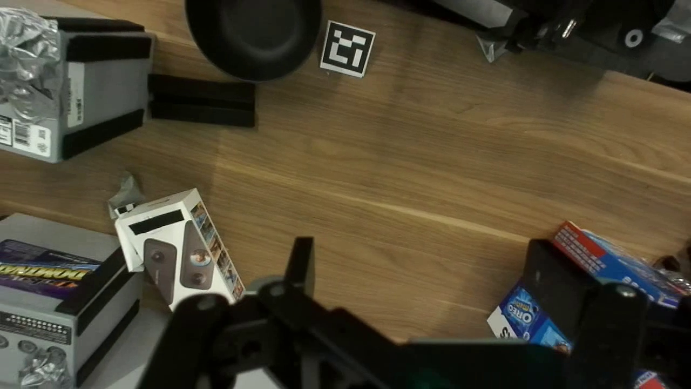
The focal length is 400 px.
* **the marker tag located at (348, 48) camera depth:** 56 cm
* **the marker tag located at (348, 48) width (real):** 7 cm
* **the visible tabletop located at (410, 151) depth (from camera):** 63 cm
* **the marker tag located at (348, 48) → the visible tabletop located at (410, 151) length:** 18 cm
